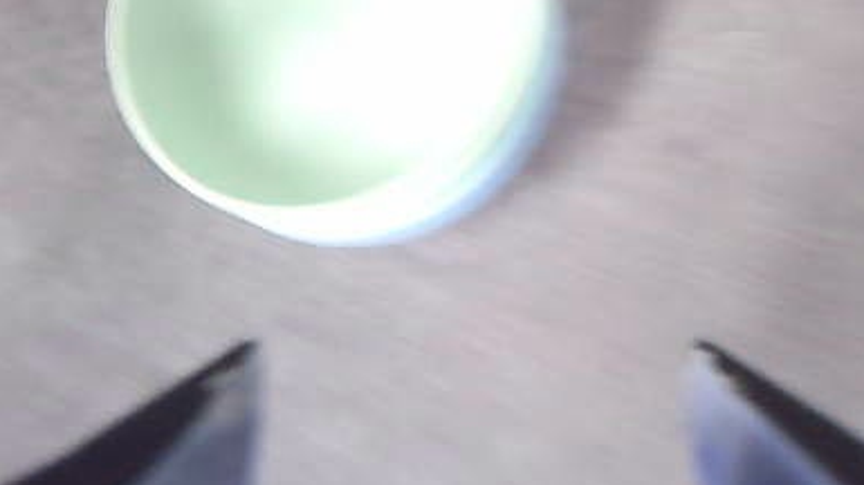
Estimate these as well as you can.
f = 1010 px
Looking down the gripper's axis, the fingertips are behind the top green bowl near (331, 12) by 0.278 m.
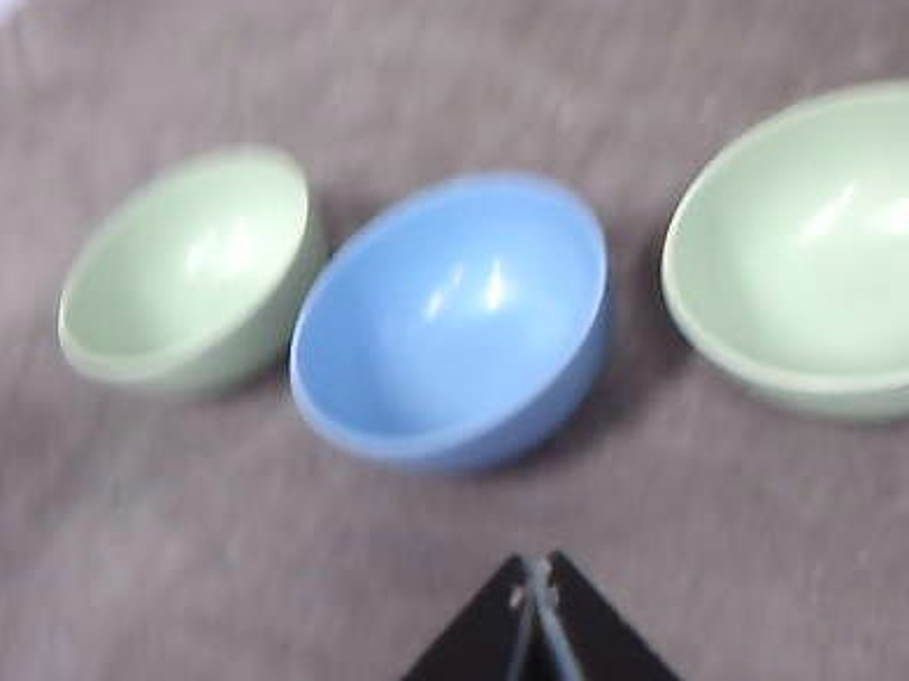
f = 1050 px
Looking down the gripper's axis, the fingertips are behind the blue bowl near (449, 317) by 0.343 m.
